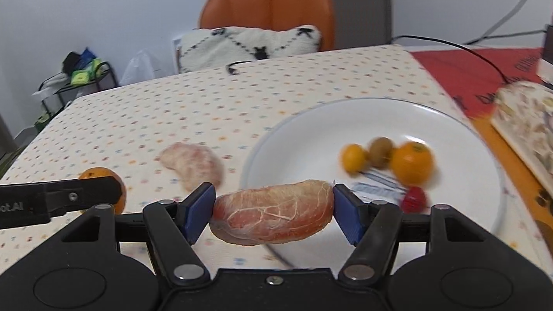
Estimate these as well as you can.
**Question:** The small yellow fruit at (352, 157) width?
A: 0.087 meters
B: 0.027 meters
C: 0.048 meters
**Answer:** B

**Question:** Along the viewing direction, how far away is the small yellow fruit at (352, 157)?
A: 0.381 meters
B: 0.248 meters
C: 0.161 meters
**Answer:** B

